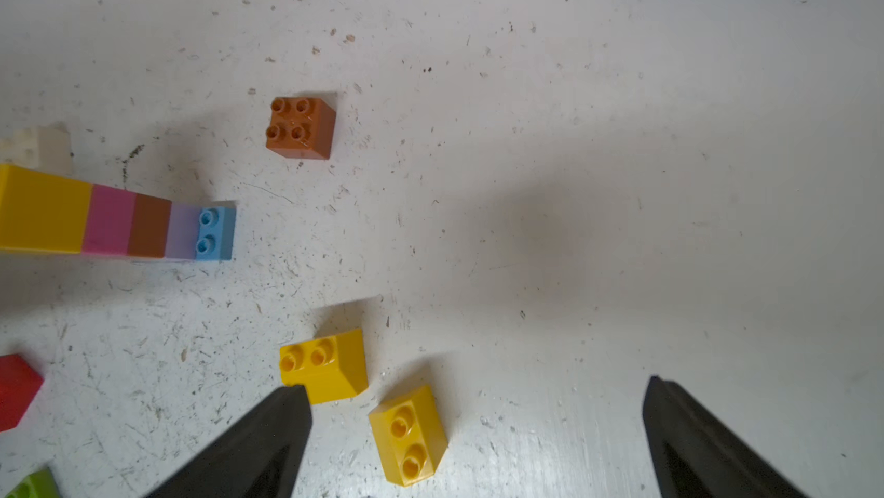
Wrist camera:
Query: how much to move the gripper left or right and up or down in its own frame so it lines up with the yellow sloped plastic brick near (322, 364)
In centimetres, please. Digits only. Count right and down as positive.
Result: [-7.4, 5.4]
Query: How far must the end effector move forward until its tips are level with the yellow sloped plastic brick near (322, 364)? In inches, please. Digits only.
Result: 2.3
